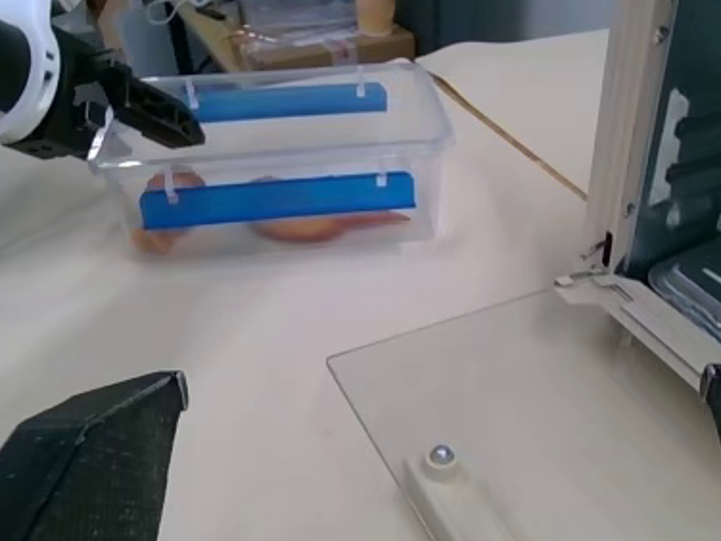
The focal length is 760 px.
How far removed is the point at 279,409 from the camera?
344 mm

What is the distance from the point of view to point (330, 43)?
1035 mm

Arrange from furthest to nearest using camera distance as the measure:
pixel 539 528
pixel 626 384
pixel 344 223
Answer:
pixel 344 223 → pixel 626 384 → pixel 539 528

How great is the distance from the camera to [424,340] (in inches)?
15.11

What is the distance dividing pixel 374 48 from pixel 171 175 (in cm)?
69.0

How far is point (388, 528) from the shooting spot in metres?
0.286

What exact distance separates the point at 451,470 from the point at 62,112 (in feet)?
0.876

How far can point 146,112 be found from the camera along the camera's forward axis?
16.74 inches

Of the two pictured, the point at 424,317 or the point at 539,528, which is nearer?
the point at 539,528

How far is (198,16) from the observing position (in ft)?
4.042

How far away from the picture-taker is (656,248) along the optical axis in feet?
1.140

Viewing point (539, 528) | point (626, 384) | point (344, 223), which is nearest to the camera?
point (539, 528)

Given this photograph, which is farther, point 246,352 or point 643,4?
point 246,352

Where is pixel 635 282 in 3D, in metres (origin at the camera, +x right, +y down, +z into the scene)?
(0.125, 0.005, 0.336)

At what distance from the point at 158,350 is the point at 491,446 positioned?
0.172 meters

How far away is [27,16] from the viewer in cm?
38.3

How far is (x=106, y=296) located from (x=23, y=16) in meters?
0.141

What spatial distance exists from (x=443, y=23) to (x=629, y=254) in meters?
0.712

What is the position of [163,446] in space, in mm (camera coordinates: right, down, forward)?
(-24, 22, 93)

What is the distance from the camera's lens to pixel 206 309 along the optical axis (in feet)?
1.340

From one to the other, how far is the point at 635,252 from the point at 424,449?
13.3cm

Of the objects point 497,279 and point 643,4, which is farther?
point 497,279

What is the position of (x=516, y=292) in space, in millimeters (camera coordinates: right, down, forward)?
(85, 12, 405)
